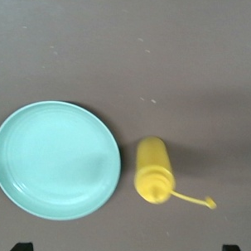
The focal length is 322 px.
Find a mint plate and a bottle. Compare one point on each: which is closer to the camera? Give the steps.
Mint plate: at (55, 159), depth: about 52.3 cm
Bottle: at (154, 171), depth: about 38.7 cm
Compare the depths: 38.7 < 52.3
Answer: bottle
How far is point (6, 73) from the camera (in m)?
0.487
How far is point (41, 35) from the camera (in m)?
0.474
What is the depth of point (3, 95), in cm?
49.6
